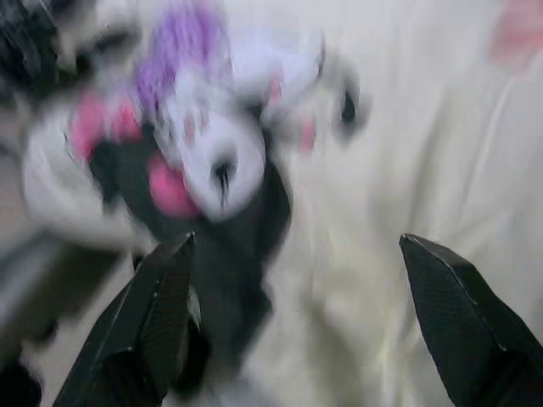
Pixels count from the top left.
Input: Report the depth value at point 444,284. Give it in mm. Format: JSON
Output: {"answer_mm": 86}
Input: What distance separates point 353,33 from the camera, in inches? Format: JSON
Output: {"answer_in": 8.7}
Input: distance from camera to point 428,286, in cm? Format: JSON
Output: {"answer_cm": 9.4}
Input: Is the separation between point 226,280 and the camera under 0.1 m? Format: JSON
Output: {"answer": false}
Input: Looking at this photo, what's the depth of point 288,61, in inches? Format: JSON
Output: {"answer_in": 8.9}
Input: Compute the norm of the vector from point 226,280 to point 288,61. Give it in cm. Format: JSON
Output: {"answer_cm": 14.4}
